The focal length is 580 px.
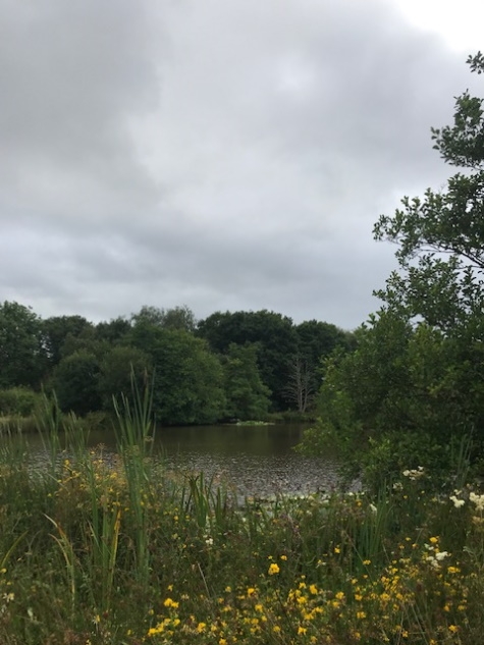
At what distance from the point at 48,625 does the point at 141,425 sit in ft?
4.27

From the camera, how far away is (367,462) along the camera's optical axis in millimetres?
5488

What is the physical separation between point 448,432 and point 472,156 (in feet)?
8.99

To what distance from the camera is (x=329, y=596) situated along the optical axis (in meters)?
2.45

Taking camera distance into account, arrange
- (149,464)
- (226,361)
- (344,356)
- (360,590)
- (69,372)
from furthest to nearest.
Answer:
(226,361) → (69,372) → (344,356) → (149,464) → (360,590)

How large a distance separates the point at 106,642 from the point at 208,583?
0.98 metres

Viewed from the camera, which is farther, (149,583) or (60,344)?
(60,344)

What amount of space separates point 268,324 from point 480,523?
6628 cm

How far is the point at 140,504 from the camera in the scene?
10.6 ft

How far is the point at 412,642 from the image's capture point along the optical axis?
81.7 inches

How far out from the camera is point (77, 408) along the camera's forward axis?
148 feet

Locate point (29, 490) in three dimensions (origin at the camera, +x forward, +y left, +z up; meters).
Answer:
(4.62, 1.68, -1.33)

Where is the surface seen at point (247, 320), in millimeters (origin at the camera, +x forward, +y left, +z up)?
(69125, -603, 241)

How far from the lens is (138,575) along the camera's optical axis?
2.92 meters

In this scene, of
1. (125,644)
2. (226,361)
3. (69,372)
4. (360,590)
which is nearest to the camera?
(125,644)

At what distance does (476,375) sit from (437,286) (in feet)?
3.54

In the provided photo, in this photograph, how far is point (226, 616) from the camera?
231cm

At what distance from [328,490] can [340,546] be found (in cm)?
363

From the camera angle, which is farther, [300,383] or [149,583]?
[300,383]

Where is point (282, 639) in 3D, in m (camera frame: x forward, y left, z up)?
(2.01, -0.14, -1.09)

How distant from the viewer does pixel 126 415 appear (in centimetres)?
344

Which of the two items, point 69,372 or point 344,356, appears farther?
point 69,372

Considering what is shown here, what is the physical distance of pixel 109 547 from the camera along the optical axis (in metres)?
2.98
